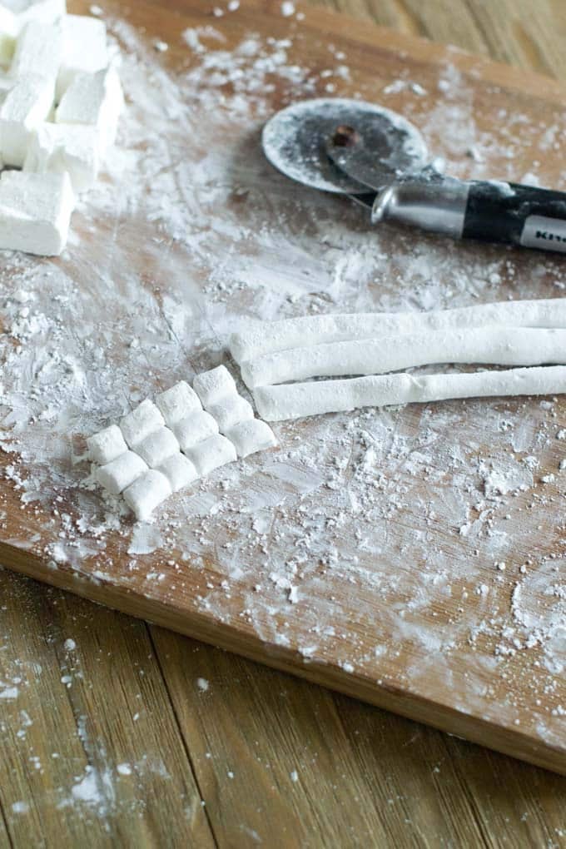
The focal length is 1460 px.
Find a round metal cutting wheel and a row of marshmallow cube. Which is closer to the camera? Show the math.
Round metal cutting wheel: pixel (318, 126), depth ≈ 58.7 cm
Row of marshmallow cube: pixel (176, 440), depth ≈ 48.8 cm
Compare the depths: 48.8 < 58.7
Closer: row of marshmallow cube
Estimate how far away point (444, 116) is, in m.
0.606
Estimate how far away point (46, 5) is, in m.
0.589
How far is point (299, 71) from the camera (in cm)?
61.9
